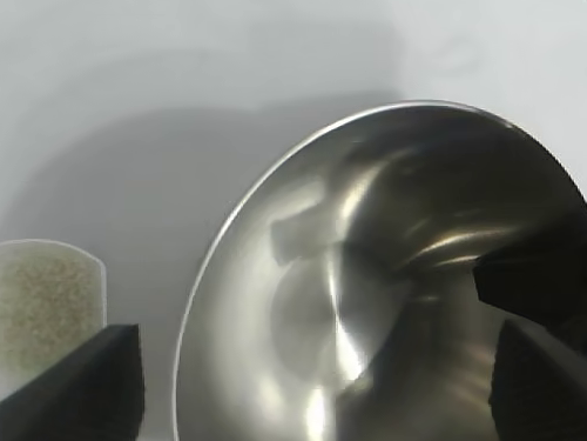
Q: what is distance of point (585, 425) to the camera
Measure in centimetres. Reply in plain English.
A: The z-distance from the camera to point (585, 425) is 8.5 centimetres.
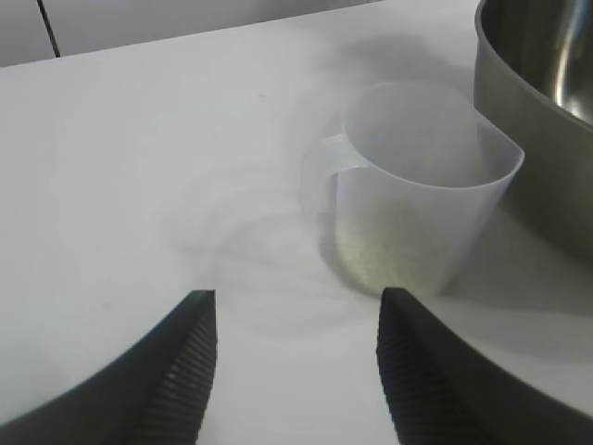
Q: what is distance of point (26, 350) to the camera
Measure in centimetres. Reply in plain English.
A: The z-distance from the camera to point (26, 350) is 20.2 centimetres.
